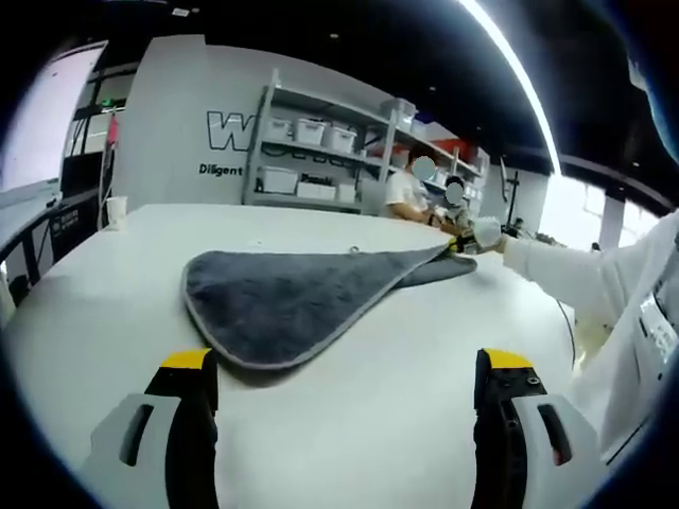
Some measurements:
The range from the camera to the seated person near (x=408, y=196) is one hundred sixty-five centimetres.
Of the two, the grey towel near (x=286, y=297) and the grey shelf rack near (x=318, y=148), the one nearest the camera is the grey towel.
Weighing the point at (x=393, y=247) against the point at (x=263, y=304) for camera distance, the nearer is the point at (x=263, y=304).
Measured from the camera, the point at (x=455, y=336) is twenty-six centimetres away.
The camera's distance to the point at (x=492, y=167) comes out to five hundred four centimetres.
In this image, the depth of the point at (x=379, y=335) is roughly twenty-five centimetres.
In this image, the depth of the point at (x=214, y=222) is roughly sixty centimetres.
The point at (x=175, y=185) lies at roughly one hundred ninety-two centimetres from the camera.
